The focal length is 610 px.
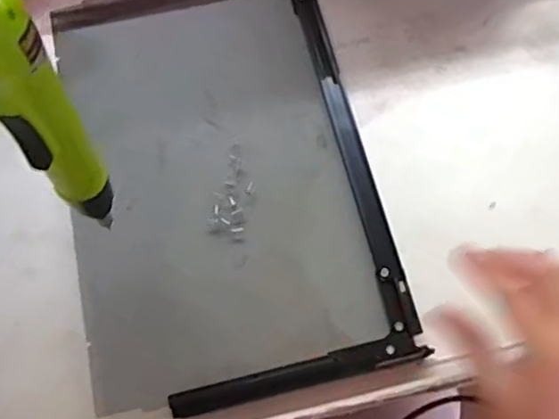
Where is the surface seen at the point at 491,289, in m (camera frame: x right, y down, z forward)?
(0.131, 0.049, 0.378)

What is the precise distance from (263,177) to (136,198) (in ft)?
0.348

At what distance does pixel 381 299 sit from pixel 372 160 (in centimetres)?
11.7

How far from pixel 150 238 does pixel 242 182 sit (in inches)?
3.53

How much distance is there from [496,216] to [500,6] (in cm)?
21.3

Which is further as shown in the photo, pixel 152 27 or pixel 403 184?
pixel 152 27

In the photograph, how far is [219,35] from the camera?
56.2 centimetres

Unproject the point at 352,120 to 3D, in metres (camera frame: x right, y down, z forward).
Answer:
(0.063, -0.076, 0.525)

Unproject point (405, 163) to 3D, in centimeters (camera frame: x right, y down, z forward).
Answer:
(10.5, -3.8, 51.2)

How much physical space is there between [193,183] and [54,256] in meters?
0.127

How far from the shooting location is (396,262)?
1.560 feet

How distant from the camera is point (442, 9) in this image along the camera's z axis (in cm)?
58.2

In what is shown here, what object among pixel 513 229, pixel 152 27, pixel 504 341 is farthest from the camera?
pixel 152 27

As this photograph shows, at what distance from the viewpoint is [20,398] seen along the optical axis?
445 mm

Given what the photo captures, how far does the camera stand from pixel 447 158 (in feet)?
1.704

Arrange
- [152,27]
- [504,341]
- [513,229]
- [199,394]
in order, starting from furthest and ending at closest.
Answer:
[152,27] > [513,229] > [199,394] > [504,341]

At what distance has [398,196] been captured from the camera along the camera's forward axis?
0.497 m

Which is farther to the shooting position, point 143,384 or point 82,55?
point 82,55

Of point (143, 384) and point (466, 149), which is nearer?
point (143, 384)

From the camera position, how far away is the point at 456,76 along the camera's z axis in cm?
55.0

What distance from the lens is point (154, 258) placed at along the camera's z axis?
0.487 m

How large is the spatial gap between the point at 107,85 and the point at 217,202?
0.152 metres

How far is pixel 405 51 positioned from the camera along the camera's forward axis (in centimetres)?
56.4
